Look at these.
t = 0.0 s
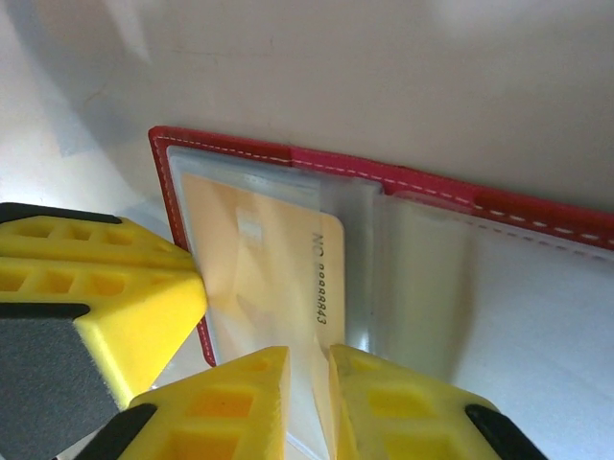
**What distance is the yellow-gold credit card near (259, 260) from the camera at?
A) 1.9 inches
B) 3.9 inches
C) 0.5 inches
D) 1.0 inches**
B)

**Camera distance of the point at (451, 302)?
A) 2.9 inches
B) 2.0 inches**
A)

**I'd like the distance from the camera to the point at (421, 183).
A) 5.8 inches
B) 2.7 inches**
B)

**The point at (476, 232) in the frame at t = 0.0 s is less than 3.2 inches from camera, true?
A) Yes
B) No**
A)

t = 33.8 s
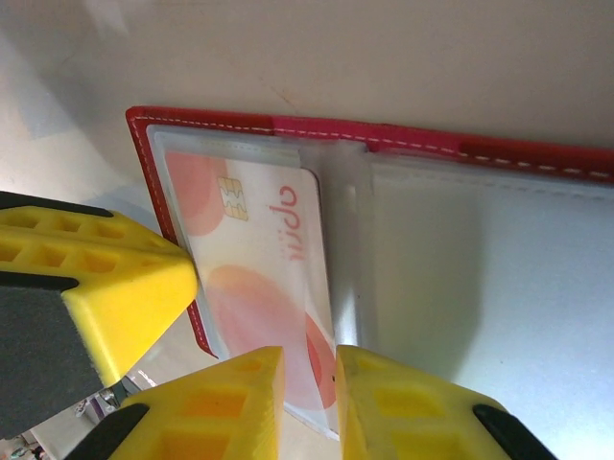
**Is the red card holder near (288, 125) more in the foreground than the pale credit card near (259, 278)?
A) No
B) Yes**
B)

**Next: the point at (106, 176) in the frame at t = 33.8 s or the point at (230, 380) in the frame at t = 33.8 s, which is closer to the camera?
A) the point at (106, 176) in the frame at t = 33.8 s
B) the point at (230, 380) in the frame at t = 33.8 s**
B)

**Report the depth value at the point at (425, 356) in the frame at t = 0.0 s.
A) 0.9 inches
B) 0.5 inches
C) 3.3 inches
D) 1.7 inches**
C)

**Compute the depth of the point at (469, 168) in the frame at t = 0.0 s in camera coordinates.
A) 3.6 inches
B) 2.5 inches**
B)

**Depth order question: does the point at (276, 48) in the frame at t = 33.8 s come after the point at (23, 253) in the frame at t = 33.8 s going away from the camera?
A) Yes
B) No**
B)

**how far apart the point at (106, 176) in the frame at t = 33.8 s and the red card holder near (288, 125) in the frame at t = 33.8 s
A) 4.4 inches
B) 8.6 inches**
A)

